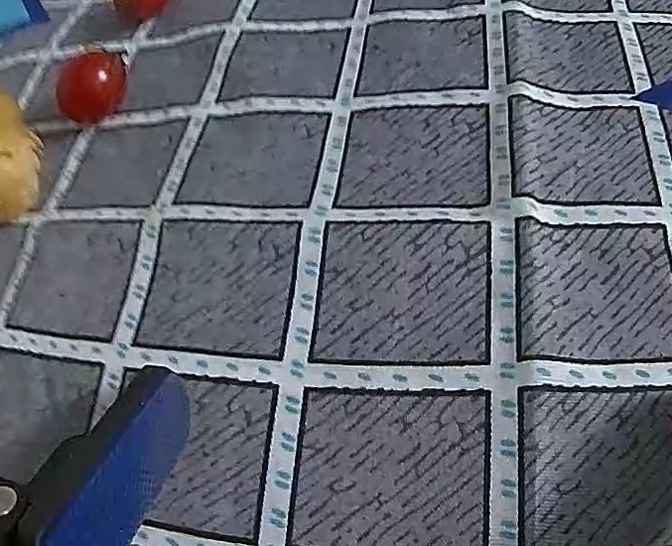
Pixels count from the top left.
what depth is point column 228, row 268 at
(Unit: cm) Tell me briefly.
Point column 228, row 268 lies at roughly 14.4 cm from the camera.
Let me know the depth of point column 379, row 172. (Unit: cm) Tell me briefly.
In camera coordinates, point column 379, row 172 has a depth of 15.0 cm.
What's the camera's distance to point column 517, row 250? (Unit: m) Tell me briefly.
Point column 517, row 250 has a depth from the camera of 0.129 m.
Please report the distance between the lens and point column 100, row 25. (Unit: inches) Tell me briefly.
The camera sees point column 100, row 25 at a depth of 8.5 in.
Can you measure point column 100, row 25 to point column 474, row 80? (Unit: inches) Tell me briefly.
As the crow flies, point column 100, row 25 to point column 474, row 80 is 6.0 in.
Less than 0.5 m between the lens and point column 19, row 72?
Yes.
